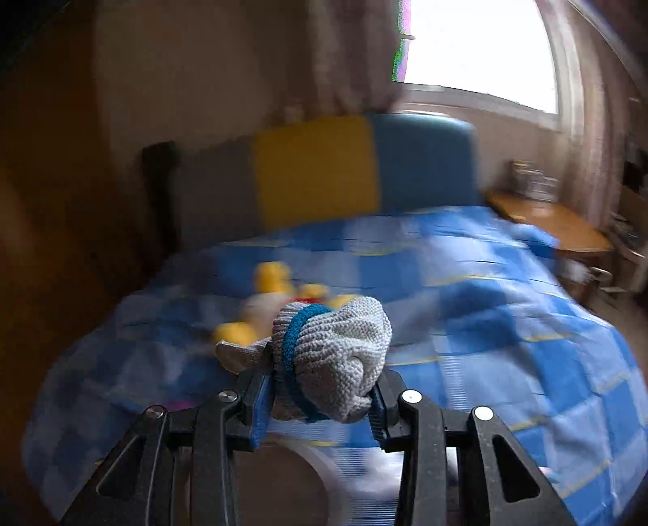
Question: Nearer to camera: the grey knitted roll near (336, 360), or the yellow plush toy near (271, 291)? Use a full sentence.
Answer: In the comparison between the grey knitted roll near (336, 360) and the yellow plush toy near (271, 291), the closer to the camera is the grey knitted roll.

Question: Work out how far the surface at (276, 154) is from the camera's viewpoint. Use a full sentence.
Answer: From the lens, the surface at (276, 154) is about 70 cm away.

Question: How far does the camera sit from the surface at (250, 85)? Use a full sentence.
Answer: The z-distance from the camera to the surface at (250, 85) is 73 cm.

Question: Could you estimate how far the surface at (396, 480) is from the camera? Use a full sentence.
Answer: Along the camera's viewing axis, the surface at (396, 480) is 21 cm out.

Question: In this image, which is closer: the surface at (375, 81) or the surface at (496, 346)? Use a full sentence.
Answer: Between the surface at (496, 346) and the surface at (375, 81), the nearer to the camera turns out to be the surface at (496, 346).

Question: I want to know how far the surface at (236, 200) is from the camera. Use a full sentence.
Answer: The surface at (236, 200) is at a depth of 76 cm.

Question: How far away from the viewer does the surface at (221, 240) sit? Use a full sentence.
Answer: The camera is separated from the surface at (221, 240) by 83 cm.

